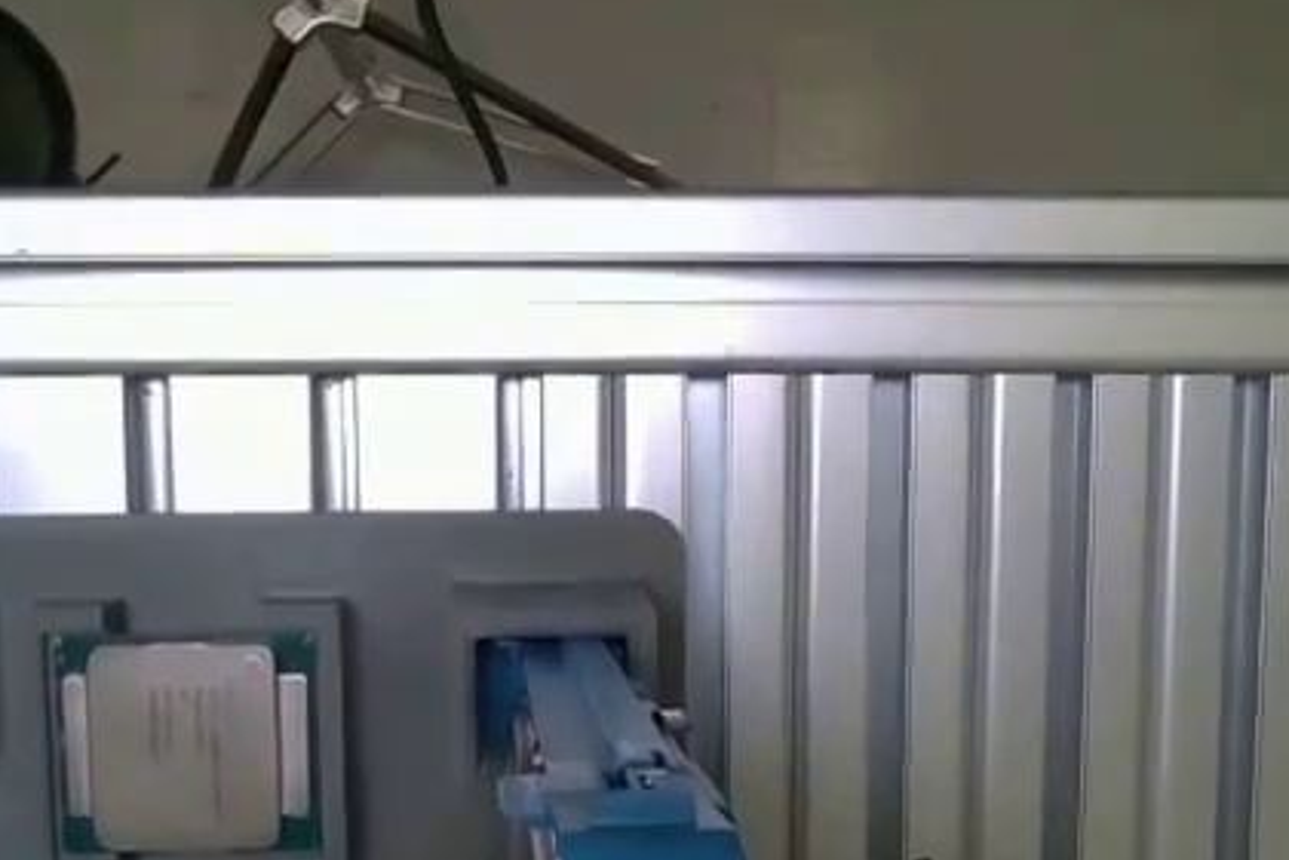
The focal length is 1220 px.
Seen from the camera, the square silver processor chip lies at a depth of 24.6 cm.
Side to side, the width of the square silver processor chip is about 3.8 cm.
